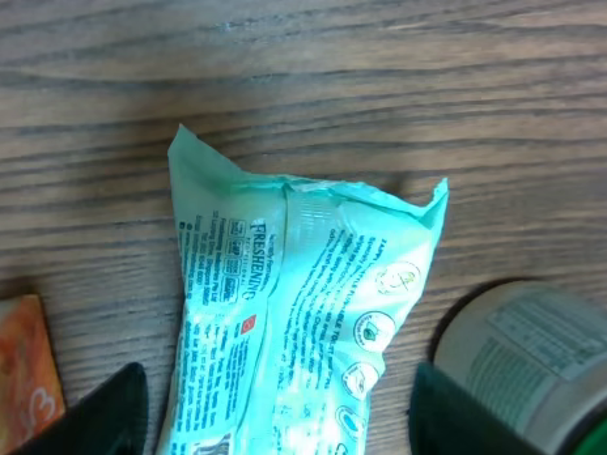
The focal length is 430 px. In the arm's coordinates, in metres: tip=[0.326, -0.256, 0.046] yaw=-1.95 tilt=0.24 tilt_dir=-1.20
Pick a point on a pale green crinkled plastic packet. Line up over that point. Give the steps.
Pale green crinkled plastic packet: pixel (305, 249)
Spot straight below the gripper: (252, 327)
Error right in the picture ≈ 0.013 m
Error up in the picture ≈ 0.024 m
Picture right, in the arm's axes = (cos(yaw), sin(yaw)) = (cos(-1.95), sin(-1.95)) = (-0.370, -0.929)
Picture up, in the arm's axes = (-sin(yaw), cos(yaw)) = (0.929, -0.370)
Move = error right × picture right + error up × picture up = 0.013 × (-0.370, -0.929) + 0.024 × (0.929, -0.370) = (0.017, -0.021) m
Target = tip + move = (0.326, -0.256) + (0.017, -0.021) = (0.343, -0.277) m
Distance to move = √(0.017² + (-0.021)²) = 0.027 m
Already lined up (within 0.02 m)? 0.027 ≥ 0.02, so no
